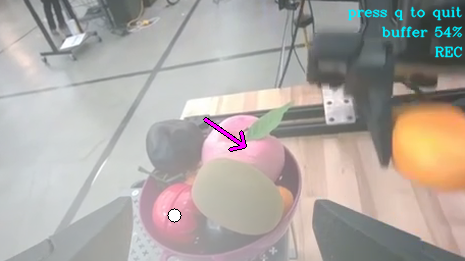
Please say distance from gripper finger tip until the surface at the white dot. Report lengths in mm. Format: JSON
{"value_mm": 180}
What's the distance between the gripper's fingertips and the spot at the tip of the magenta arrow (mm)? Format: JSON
{"value_mm": 176}
